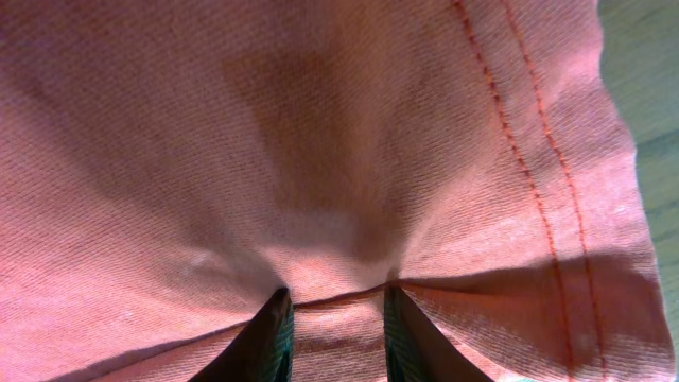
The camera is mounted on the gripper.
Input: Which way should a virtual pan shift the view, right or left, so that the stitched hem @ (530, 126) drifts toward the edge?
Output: Left.
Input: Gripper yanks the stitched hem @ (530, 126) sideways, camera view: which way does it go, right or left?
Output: Left.
